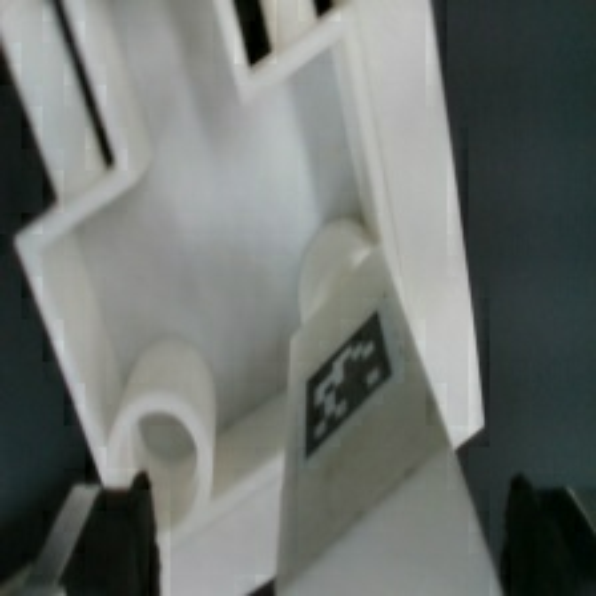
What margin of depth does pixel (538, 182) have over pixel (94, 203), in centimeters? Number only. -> 4.5
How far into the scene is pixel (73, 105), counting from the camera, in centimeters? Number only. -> 12.2
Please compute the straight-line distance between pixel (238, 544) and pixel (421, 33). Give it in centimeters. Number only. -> 11.0
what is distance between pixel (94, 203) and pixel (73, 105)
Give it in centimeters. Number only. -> 1.8
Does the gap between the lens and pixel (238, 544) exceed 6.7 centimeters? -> yes
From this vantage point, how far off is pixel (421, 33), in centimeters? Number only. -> 12.1
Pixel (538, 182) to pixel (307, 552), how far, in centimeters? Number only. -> 14.1
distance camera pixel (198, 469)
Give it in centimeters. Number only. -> 13.9
